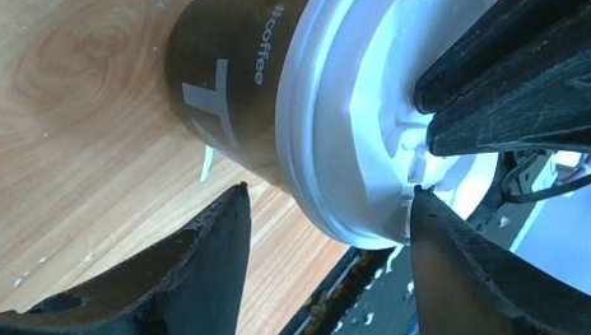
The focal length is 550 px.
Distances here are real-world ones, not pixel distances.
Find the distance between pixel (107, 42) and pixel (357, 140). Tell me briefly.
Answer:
Roughly 0.106 meters.
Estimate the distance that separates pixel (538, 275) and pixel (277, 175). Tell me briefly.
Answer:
Estimated: 0.089 meters.
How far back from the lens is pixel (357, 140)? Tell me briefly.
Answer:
About 0.128 meters from the camera.
